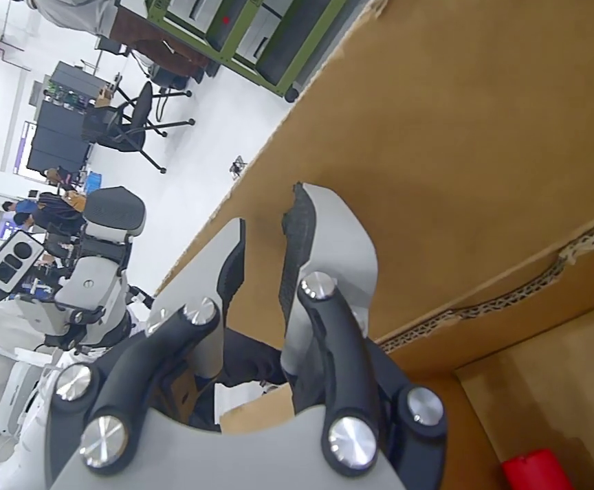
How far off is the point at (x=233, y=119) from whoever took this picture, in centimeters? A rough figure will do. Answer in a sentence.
The camera is separated from the point at (x=233, y=119) by 198 cm.
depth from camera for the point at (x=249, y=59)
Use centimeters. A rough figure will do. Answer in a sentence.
Measured from the camera, the point at (x=249, y=59) is 155 cm away.
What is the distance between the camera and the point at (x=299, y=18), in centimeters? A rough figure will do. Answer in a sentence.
The point at (x=299, y=18) lies at roughly 135 cm from the camera.
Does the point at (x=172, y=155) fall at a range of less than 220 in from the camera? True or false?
true
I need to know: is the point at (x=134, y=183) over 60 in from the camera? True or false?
true
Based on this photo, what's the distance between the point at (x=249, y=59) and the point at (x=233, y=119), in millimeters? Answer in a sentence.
The point at (x=249, y=59) and the point at (x=233, y=119) sit about 482 mm from each other.
